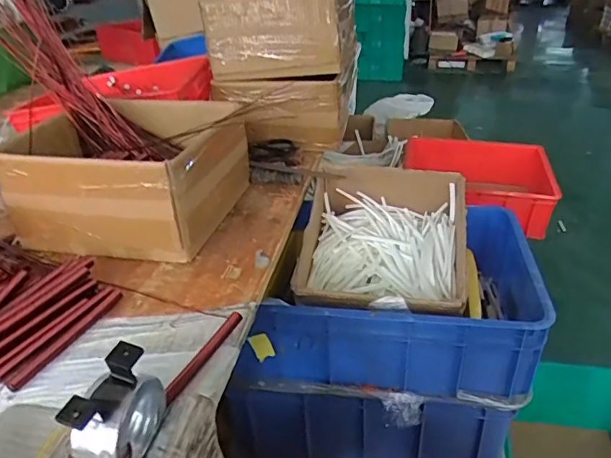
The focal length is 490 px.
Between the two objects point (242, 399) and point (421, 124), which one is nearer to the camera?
point (242, 399)

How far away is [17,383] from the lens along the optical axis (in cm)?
62.6

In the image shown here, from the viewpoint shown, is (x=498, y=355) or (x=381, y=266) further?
(x=381, y=266)

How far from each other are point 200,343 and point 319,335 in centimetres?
27.6

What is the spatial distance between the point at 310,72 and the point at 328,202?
30.4 cm

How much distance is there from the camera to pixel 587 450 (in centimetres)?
147.3

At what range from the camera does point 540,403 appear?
1474mm

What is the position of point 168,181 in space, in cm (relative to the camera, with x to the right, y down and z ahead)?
(-20.2, -7.0, 75.1)

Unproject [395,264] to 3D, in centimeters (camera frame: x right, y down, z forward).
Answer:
(18.8, 7.5, 102.3)

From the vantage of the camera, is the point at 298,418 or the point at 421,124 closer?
the point at 298,418

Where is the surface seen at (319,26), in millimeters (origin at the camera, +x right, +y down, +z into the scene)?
(31, -440, 1073)

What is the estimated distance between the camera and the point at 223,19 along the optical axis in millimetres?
1103

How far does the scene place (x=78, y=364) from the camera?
645 millimetres

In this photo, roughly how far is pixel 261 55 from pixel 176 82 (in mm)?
279

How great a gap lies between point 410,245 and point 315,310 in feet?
1.024

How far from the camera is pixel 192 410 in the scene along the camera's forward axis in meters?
0.413

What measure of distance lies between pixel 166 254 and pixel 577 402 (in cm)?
128.6

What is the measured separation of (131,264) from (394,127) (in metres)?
1.702

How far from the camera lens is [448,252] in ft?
3.283

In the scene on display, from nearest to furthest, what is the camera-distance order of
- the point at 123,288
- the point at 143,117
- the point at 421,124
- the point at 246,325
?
the point at 246,325, the point at 123,288, the point at 143,117, the point at 421,124

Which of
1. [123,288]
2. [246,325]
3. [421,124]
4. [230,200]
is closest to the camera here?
[246,325]

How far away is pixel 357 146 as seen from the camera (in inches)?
78.89

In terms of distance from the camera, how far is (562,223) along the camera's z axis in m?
2.596
